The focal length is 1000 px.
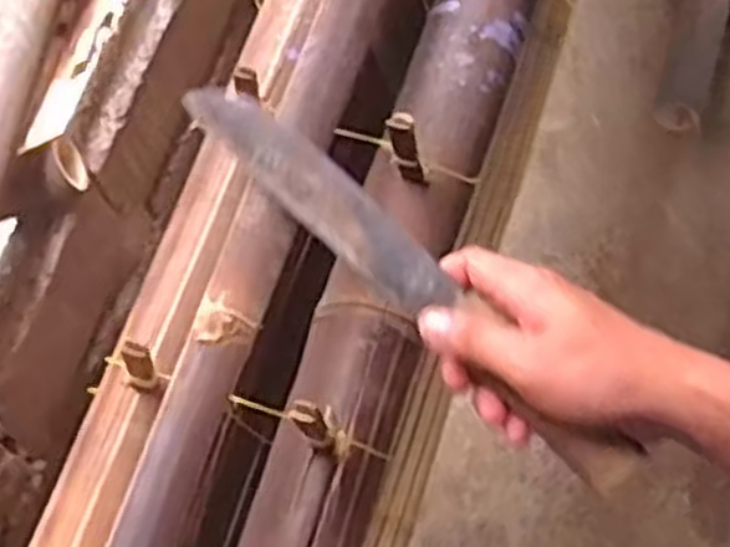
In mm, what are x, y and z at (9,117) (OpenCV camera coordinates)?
(-418, -184, 1186)

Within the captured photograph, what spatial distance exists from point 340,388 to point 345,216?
12.7 cm

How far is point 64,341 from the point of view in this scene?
4.458ft

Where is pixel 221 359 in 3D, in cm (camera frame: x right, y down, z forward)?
(-7.7, 4.6, 53.8)

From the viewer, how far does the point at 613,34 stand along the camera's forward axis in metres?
1.763

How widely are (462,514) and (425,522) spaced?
0.186 feet

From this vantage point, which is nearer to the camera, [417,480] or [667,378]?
[667,378]

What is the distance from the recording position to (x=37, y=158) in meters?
1.309

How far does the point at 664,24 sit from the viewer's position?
1.758m

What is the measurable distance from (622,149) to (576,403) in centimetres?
133.2

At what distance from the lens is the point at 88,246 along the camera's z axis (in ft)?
4.510

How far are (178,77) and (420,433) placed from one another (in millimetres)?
871

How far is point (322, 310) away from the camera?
2.145 feet

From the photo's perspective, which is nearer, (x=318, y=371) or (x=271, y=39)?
(x=318, y=371)

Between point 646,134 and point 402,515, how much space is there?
107.5 cm

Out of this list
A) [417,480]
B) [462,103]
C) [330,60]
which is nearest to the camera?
[330,60]

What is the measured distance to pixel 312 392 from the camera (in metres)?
0.627

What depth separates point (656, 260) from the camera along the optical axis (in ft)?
5.467

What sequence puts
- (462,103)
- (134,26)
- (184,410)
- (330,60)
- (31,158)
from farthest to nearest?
(134,26) → (31,158) → (462,103) → (330,60) → (184,410)

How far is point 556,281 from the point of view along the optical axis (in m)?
0.487

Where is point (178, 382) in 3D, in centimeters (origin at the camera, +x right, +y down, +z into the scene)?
(-9.8, 5.7, 52.6)

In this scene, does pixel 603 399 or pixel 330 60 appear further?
pixel 330 60

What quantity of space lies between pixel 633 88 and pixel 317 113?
128.4 cm
